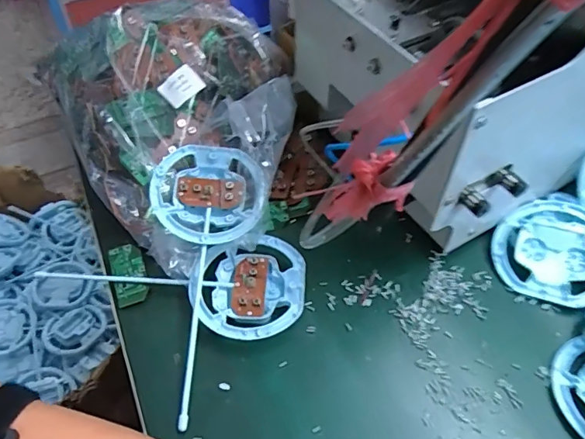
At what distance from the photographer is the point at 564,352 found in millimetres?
404

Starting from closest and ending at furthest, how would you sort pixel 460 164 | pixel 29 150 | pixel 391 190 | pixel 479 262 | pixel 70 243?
pixel 391 190
pixel 460 164
pixel 479 262
pixel 70 243
pixel 29 150

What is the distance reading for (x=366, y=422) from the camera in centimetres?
37.4

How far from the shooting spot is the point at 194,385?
387 mm

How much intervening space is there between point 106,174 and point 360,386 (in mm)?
306

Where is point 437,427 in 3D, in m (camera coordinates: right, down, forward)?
(0.112, 0.162, 0.372)

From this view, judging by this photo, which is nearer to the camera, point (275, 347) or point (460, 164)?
point (460, 164)

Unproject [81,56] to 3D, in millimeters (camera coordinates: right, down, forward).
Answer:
(-223, -172, 510)

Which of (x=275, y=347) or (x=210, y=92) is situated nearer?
(x=275, y=347)

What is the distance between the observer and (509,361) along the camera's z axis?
40.8cm

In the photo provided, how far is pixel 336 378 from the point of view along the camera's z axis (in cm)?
39.6

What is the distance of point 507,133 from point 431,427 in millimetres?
230

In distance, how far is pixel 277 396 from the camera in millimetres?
385

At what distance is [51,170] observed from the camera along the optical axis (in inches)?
61.12

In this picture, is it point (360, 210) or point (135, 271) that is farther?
point (135, 271)

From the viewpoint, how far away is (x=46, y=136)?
63.07 inches

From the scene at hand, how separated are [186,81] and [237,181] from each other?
0.377 ft

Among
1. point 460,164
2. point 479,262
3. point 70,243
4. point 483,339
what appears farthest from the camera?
point 70,243

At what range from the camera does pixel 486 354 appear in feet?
1.35

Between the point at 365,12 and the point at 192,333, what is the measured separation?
0.963 ft

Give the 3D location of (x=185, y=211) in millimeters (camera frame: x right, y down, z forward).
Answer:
(-99, -7, 446)

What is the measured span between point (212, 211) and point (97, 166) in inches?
4.92

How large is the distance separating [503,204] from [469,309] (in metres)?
0.11
